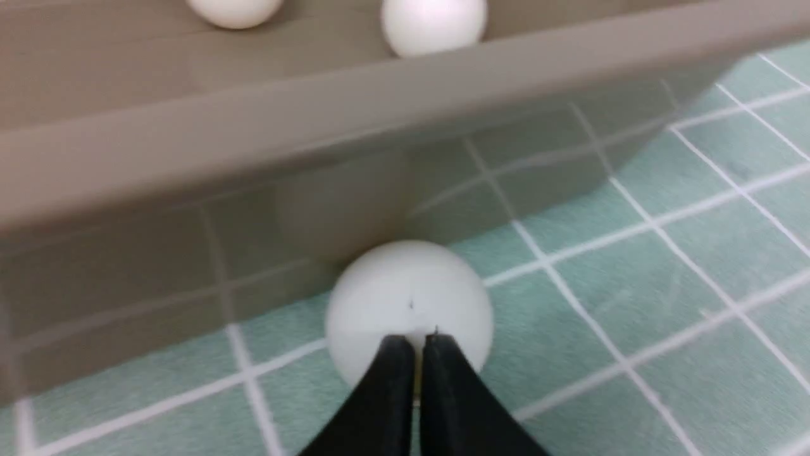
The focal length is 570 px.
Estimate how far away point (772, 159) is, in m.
0.242
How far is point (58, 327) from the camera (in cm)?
10.1
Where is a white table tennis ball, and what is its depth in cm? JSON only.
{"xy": [428, 26], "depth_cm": 20.6}
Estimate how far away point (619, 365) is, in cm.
16.1
